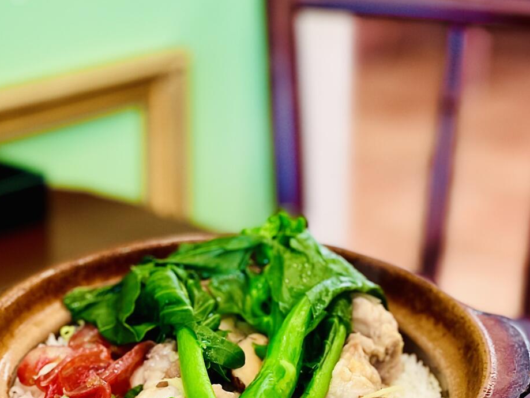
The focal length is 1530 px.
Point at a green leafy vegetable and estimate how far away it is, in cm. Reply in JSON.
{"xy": [255, 297], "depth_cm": 64.8}
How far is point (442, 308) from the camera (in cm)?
63.2
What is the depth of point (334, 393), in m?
0.59
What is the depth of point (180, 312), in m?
0.61
